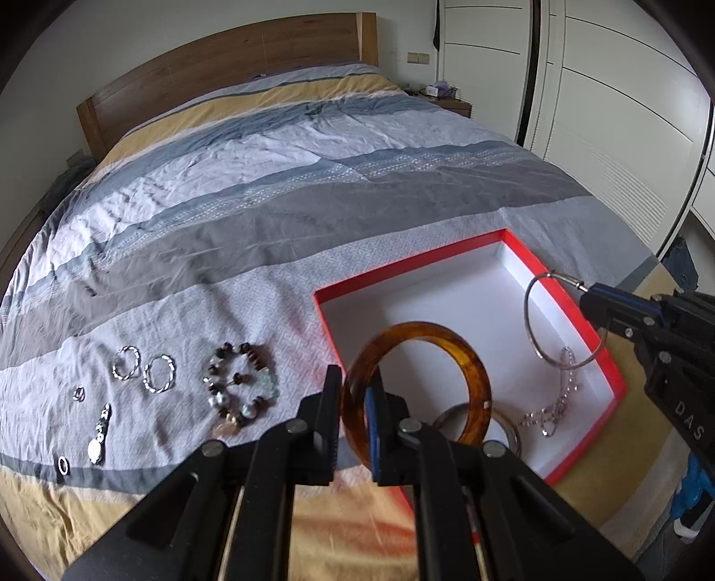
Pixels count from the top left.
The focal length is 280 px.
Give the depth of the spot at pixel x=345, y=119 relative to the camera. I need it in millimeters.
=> Approximately 653 mm.
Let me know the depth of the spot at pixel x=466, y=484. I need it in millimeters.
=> Roughly 60 mm from the viewpoint.
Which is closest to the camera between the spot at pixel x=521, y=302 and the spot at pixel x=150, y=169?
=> The spot at pixel x=521, y=302 is in front.
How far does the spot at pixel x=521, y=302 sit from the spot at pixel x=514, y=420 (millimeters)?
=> It's about 119 mm.
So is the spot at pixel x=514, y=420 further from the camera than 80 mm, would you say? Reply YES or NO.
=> YES
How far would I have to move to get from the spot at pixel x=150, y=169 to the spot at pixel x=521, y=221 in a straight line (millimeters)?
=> Roughly 942 mm.
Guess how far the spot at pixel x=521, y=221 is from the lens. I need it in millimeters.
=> Close to 310 mm.
